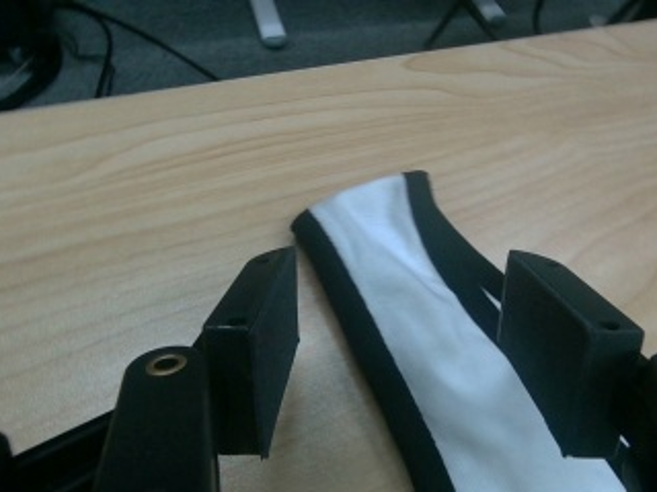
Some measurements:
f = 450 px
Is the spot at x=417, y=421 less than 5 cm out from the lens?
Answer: no
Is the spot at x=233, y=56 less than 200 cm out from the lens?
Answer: yes
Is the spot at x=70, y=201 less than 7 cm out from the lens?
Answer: no
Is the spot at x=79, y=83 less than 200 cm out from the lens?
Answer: yes
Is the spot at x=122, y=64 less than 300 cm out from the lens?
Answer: yes
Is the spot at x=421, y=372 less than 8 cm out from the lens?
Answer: no
